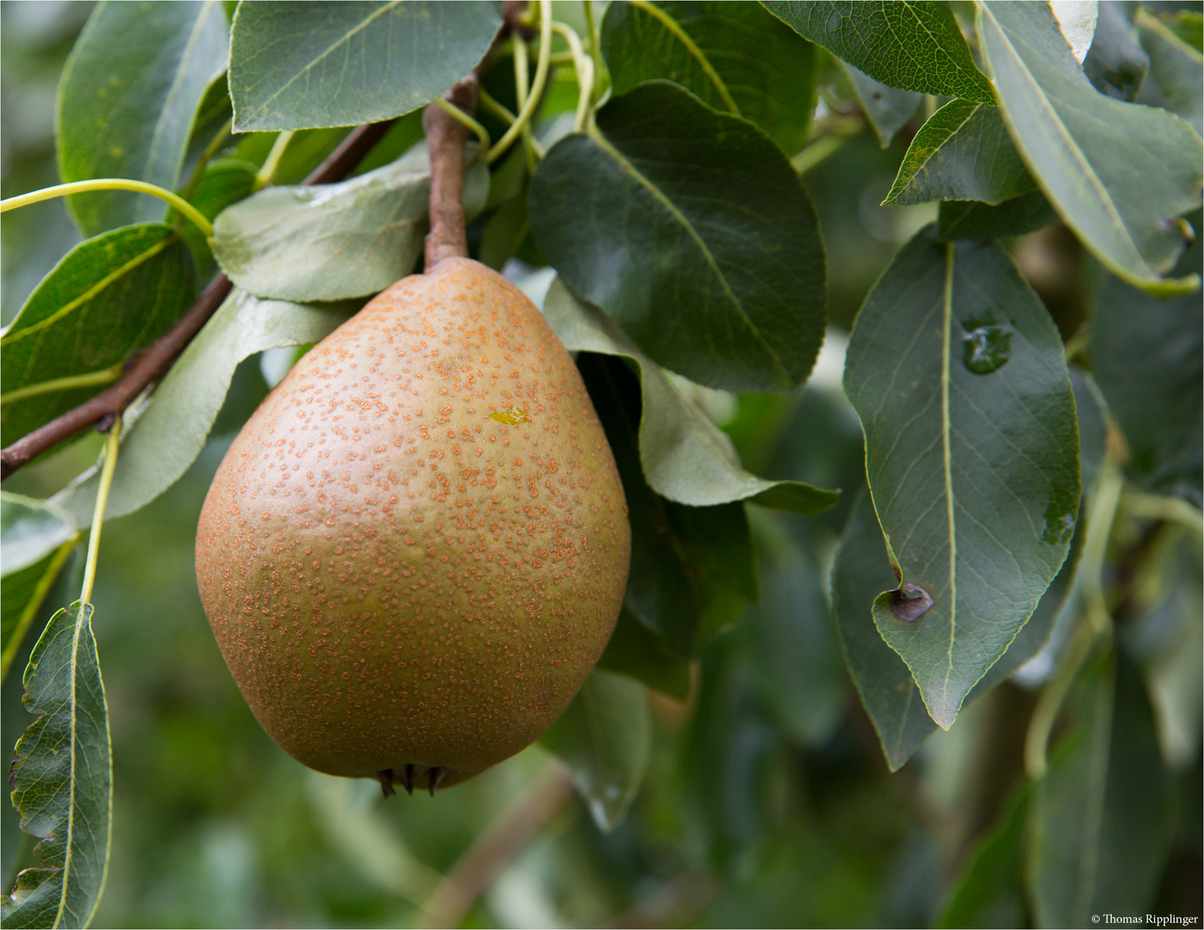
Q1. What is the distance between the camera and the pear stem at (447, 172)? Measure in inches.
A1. Roughly 10.1 inches from the viewpoint.

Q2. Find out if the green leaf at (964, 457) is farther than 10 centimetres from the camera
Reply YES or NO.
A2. YES

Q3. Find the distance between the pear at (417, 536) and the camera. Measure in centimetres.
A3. I'd estimate 21.1 centimetres.

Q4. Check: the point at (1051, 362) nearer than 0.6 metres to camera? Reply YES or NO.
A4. YES

